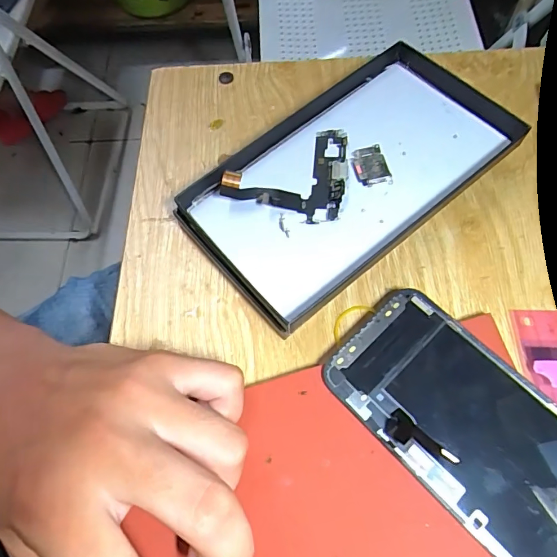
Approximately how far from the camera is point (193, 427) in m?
0.165

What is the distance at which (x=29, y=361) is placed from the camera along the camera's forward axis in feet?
0.643

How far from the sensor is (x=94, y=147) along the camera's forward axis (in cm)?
127.0

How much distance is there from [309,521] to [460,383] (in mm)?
92

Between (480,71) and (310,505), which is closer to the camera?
(310,505)

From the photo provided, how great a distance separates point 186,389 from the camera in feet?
0.604

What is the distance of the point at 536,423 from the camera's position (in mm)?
190

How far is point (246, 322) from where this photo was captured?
9.00 inches

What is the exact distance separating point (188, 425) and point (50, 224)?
113.1 centimetres

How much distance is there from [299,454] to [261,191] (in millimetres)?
135

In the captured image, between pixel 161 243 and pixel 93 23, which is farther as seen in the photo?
pixel 93 23

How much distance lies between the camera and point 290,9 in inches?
33.12

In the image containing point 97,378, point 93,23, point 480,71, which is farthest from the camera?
point 93,23

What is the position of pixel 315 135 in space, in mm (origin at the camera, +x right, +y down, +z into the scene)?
(22, -85, 255)

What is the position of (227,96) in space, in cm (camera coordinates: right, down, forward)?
(-3.6, -12.7, 29.7)

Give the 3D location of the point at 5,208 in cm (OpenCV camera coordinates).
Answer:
(-78.2, -19.9, 121.9)

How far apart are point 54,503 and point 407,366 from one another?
0.153 meters

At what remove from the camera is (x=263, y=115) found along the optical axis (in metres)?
0.288

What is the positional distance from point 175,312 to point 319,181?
0.109m

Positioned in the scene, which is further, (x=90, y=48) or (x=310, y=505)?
(x=90, y=48)

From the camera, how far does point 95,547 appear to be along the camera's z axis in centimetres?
13.7

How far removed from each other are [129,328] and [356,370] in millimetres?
122

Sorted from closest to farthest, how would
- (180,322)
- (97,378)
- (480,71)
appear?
(97,378)
(180,322)
(480,71)
